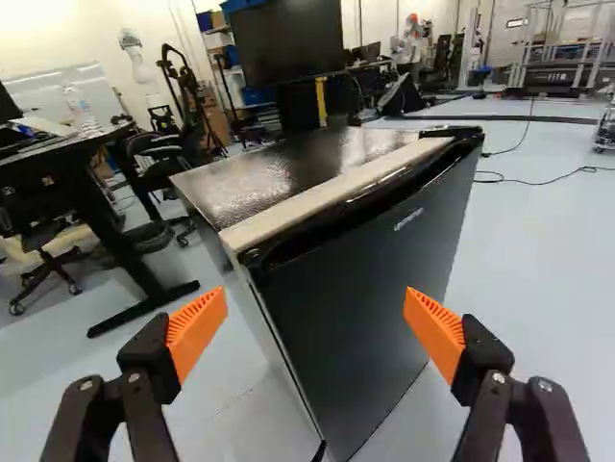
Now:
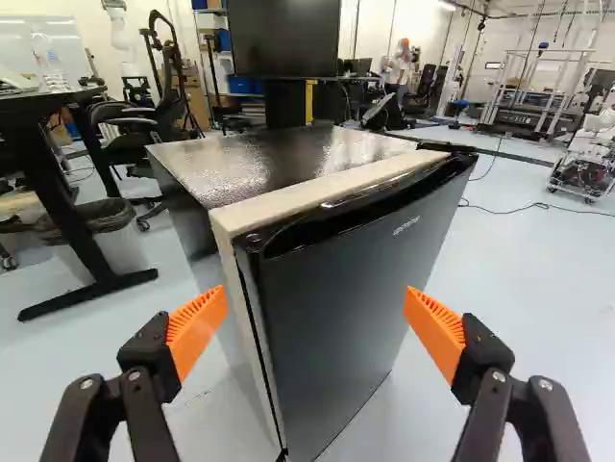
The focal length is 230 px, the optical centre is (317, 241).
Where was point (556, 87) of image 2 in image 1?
[591, 34]
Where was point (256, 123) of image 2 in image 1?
[272, 130]
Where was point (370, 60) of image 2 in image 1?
[379, 43]
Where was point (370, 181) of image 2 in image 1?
[365, 182]
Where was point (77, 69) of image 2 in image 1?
[109, 108]
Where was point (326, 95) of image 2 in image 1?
[337, 89]
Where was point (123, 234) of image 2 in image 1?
[166, 252]
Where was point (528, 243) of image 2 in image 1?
[576, 212]
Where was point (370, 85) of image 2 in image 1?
[382, 69]
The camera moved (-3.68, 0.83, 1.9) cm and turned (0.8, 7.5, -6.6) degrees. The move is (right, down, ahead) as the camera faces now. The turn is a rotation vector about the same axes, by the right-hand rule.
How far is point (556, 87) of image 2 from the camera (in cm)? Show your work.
In image 1: (591, 34)
Lens distortion: too large to triangulate
Depth ≈ 442.8 cm
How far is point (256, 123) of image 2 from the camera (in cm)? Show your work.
In image 1: (272, 130)
Lens distortion: small
Without the rotation = (272, 130) rotated by (-0.8, -7.5, 6.6) degrees = (254, 124)
Shift in x = 254 - 256 = -2 px, too small to triangulate
Depth ≈ 449.9 cm
